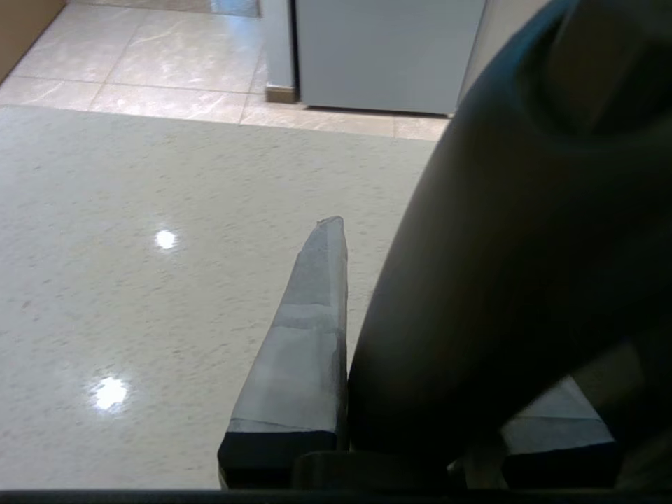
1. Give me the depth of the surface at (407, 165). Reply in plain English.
In camera coordinates, the surface at (407, 165) has a depth of 47.1 centimetres.
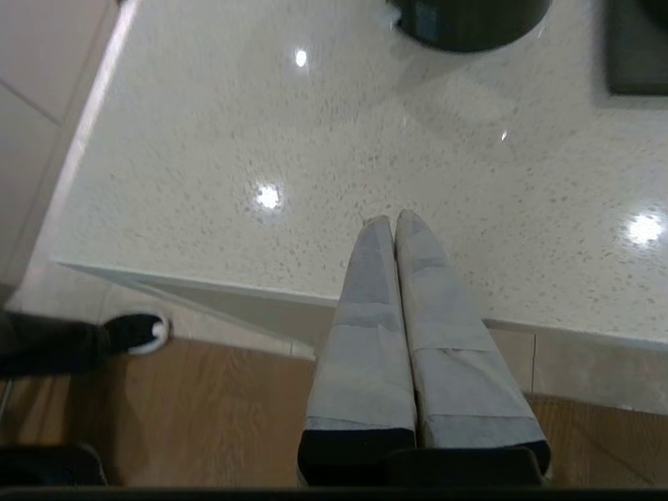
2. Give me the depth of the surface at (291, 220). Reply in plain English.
In camera coordinates, the surface at (291, 220) has a depth of 35.2 centimetres.
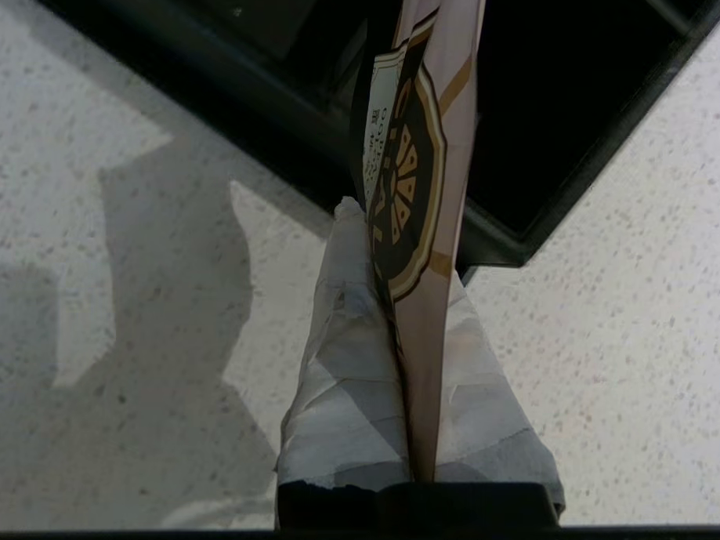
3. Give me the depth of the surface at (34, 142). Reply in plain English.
In camera coordinates, the surface at (34, 142) has a depth of 19.0 centimetres.
